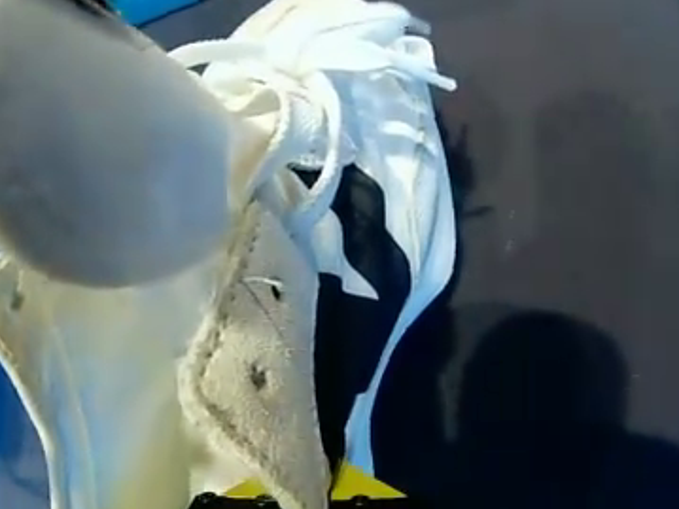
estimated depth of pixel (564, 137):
17cm.
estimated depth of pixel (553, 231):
16cm.
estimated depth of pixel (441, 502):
14cm.
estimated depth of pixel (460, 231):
17cm.
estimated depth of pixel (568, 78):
17cm.
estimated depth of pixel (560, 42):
18cm.
